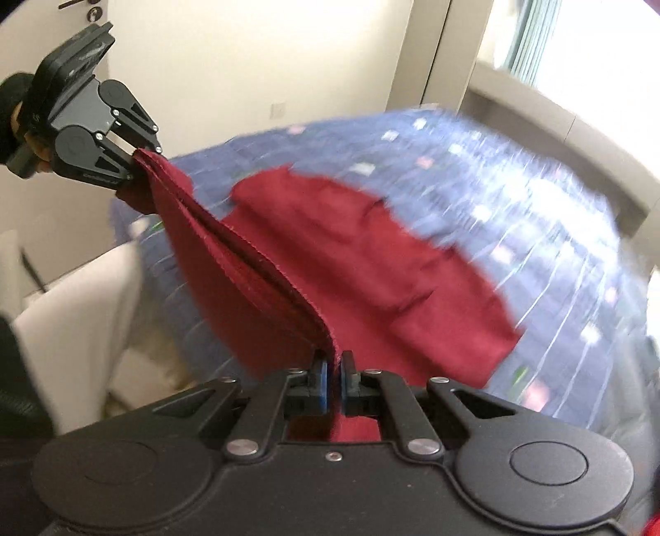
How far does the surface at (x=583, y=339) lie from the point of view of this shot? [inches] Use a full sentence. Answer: Relative to the camera, the surface at (x=583, y=339) sits at a depth of 17 inches.
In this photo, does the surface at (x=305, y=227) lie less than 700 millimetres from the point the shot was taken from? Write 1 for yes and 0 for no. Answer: 1
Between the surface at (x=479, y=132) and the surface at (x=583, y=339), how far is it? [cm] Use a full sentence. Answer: The surface at (x=583, y=339) and the surface at (x=479, y=132) are 106 centimetres apart.
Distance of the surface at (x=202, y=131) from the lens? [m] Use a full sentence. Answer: From the lens, the surface at (x=202, y=131) is about 1.25 metres away.
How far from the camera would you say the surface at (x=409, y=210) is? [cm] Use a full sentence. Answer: The depth of the surface at (x=409, y=210) is 59 centimetres.
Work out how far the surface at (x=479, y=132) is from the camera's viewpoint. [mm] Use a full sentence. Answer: The surface at (x=479, y=132) appears at a camera distance of 1131 millimetres.
